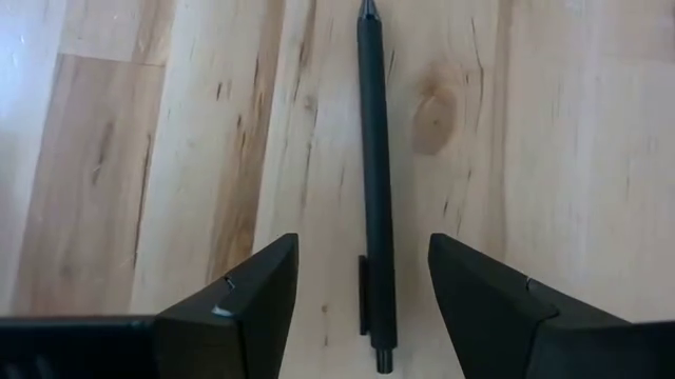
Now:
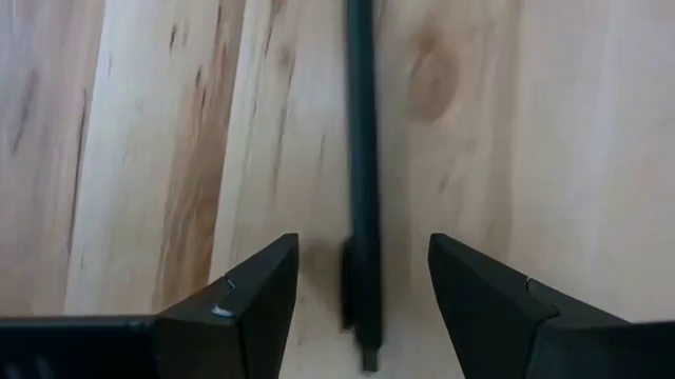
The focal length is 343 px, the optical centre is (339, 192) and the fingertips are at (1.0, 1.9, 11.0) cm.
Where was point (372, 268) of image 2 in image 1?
[387, 279]
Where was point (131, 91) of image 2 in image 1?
[185, 135]
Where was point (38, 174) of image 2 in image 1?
[111, 203]
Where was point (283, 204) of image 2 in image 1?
[310, 227]
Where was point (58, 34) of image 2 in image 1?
[129, 92]
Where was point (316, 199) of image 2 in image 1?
[338, 223]
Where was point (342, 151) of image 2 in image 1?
[359, 178]
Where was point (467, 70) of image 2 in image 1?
[464, 110]
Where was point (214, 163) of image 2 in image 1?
[252, 193]
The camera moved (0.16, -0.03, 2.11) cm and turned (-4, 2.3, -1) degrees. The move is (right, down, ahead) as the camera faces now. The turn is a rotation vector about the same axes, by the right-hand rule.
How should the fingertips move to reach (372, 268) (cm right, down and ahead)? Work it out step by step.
Match in image 1: (387, 279)
Lens distortion: small
Without the rotation = (387, 279) rotated by (4, -2.3, 1) degrees = (371, 254)
Shift in y = 254 - 268 = -14 px
Pixels from centre = 254 - 192 = 62 px
Depth = (focal length * move down - pixels from centre * move ahead) / shift = (343 * (-0.03) - 62 * 2.11) / (-14) = (-10.29 - 130.82) / (-14) = -141.11 / (-14) = 10.1 cm
Right of the camera = (x - centre x) * depth / focal length = (372 - 339) * 10.1 / 343 = 1.0 cm
Down from the camera = (y - centre y) * depth / focal length = (268 - 192) * 10.1 / 343 = 2.2 cm
From the fingertips = (right, down, depth) - fingertips = (1.0, 2.2, 10.1) - (1.0, 1.9, 11.0) = (0.0, 0.3, -0.9) cm
Would the fingertips close on that exact spot? yes
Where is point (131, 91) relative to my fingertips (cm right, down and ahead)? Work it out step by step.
Match in image 1: (185, 135)
Lens distortion: small
Without the rotation = (185, 135) rotated by (4, -2.3, 1) degrees = (167, 106)
Shift in x = 167 - 131 = 36 px
Pixels from centre = 167 - 339 = -172 px
Depth = (focal length * move right - pixels from centre * move ahead) / shift = (343 * 0.16 - (-172) * 2.11) / 36 = (54.88 - (-362.92)) / 36 = 417.8 / 36 = 11.6 cm
Right of the camera = (x - centre x) * depth / focal length = (131 - 339) * 11.6 / 343 = -7.0 cm
Down from the camera = (y - centre y) * depth / focal length = (91 - 192) * 11.6 / 343 = -3.4 cm
From the fingertips = (right, down, depth) - fingertips = (-7.0, -3.4, 11.6) - (1.0, 1.9, 11.0) = (-8.0, -5.3, 0.6) cm
Would the fingertips close on that exact spot? no
